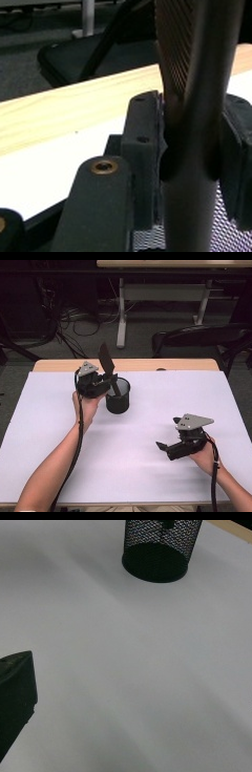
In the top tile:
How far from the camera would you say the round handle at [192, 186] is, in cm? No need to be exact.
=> roughly 9 cm
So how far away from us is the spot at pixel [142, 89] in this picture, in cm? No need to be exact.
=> roughly 40 cm
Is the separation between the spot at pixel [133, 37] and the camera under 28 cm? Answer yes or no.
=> no
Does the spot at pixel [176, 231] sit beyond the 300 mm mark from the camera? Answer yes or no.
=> no
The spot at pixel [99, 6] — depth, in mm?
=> roughly 2167 mm
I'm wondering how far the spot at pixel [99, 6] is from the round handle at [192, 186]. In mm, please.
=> roughly 2238 mm
